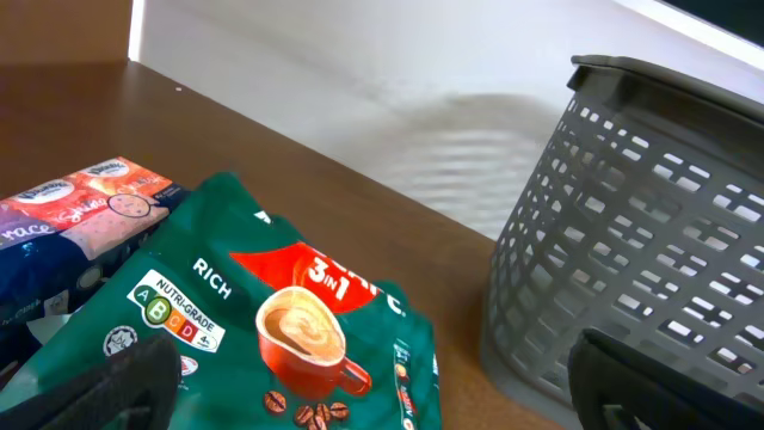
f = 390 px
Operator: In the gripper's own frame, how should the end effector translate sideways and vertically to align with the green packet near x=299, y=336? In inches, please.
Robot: Left: 2 in, down: 3 in.
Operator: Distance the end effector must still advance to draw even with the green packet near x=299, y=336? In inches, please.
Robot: 4 in.
